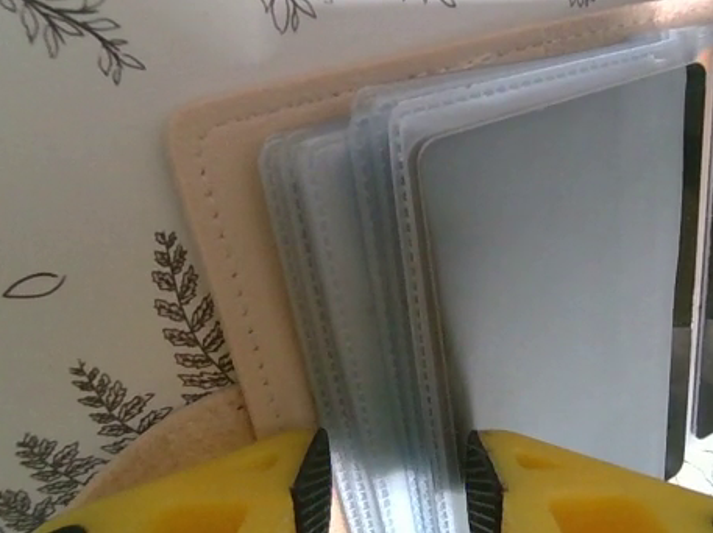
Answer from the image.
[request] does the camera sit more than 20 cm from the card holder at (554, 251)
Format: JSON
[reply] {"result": false}
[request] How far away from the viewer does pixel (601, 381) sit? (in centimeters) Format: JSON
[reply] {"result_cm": 10.8}
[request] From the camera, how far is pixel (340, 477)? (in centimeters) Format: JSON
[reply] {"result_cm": 10.3}
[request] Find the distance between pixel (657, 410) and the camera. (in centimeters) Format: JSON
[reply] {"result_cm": 12.2}
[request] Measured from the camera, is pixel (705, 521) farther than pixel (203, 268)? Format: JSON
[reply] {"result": false}
